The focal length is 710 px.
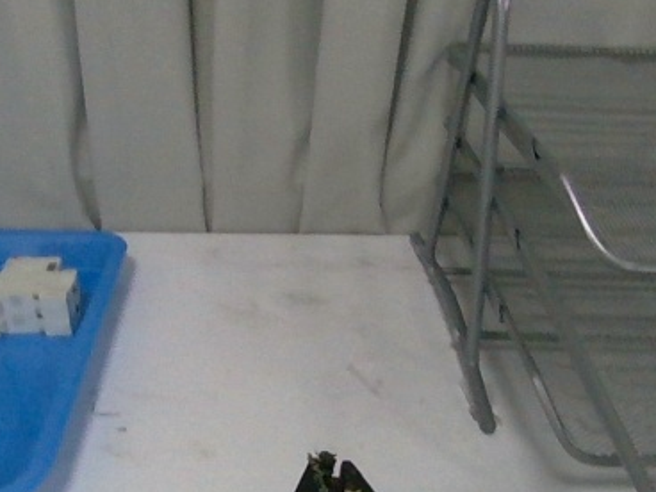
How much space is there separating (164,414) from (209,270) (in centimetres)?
20.0

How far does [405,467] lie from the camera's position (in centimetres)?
45.1

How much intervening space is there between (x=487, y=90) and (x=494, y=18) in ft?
0.213

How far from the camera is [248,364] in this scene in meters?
0.530

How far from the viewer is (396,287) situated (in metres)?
0.651

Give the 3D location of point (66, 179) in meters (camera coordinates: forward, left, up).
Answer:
(0.650, 0.244, 0.063)

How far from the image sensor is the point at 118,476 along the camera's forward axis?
41.6 cm

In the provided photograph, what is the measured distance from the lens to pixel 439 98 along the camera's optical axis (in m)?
0.651

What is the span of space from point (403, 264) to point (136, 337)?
0.270 meters

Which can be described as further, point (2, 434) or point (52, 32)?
point (52, 32)

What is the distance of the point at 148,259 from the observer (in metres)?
0.656

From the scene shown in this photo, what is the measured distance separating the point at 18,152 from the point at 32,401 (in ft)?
0.869

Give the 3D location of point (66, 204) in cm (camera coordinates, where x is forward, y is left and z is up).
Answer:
(66.3, 24.9, 4.0)

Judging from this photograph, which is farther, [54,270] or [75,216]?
[75,216]

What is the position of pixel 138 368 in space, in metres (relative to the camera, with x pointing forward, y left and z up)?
(0.512, 0.141, -0.090)

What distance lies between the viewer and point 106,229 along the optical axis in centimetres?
68.4

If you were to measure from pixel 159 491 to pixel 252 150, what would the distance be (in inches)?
13.58

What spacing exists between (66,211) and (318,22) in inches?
11.43

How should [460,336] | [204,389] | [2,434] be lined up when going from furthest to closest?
[460,336]
[204,389]
[2,434]

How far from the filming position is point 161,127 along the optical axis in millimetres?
635

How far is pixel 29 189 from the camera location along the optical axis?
2.139ft

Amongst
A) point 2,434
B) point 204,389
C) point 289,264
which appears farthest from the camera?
point 289,264
